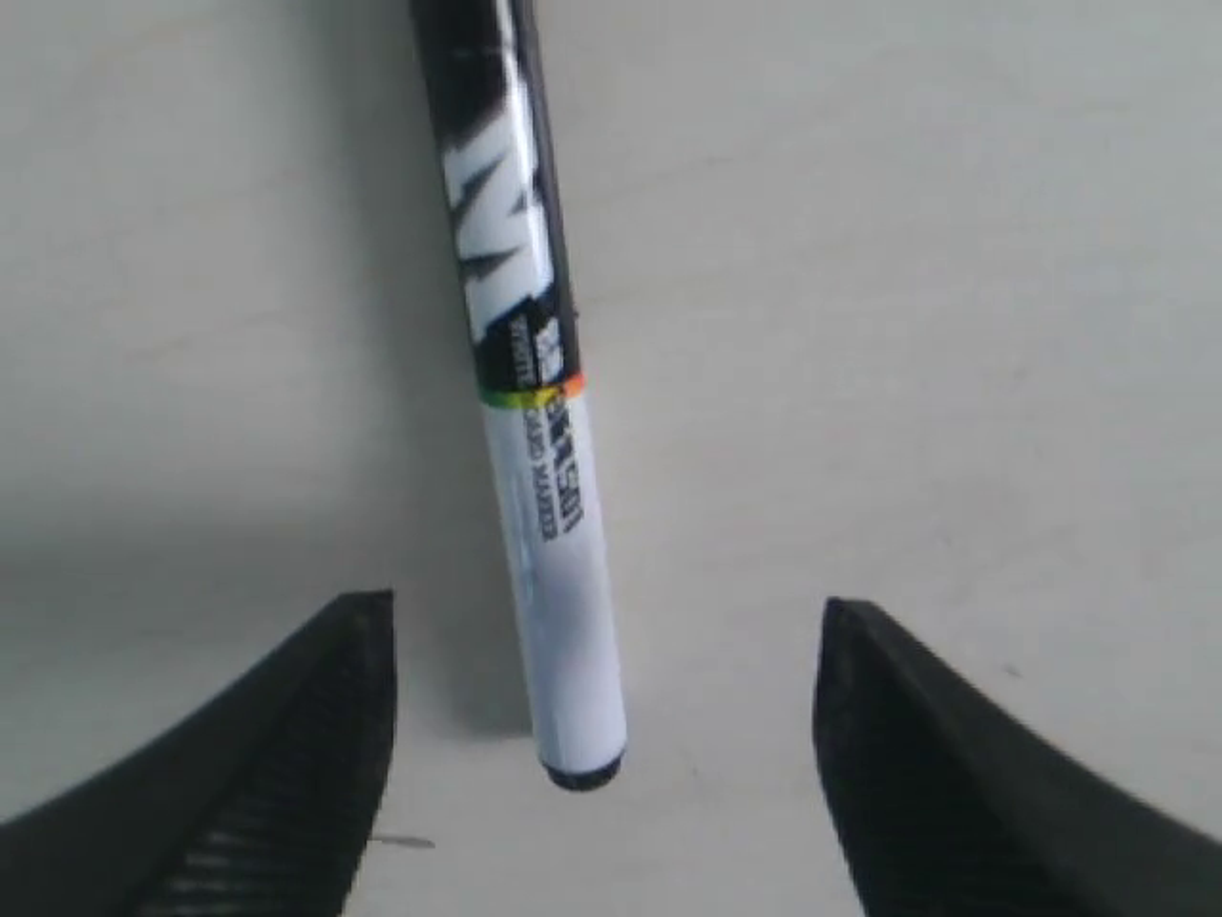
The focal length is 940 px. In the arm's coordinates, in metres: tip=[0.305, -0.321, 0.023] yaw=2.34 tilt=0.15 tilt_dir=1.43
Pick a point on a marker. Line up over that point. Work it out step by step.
Marker: at (548, 537)
Going straight down, the gripper lands at: (605, 565)
Error right in the picture ≈ -0.009 m
Error up in the picture ≈ 0.007 m
Picture right, in the arm's axes = (cos(yaw), sin(yaw)) = (cos(2.34), sin(2.34)) = (-0.696, 0.718)
Picture up, in the arm's axes = (-sin(yaw), cos(yaw)) = (-0.718, -0.696)
Move = error right · picture right + error up · picture up = -0.009 · (-0.696, 0.718) + 0.007 · (-0.718, -0.696) = (0.001, -0.011) m
Goal = tip + move = (0.305, -0.321) + (0.001, -0.011) = (0.306, -0.332) m
Length of the move = √(0.001² + (-0.011)²) = 0.011 m
Lined up before the move (within 0.02 m)? 0.011 < 0.02, so yes
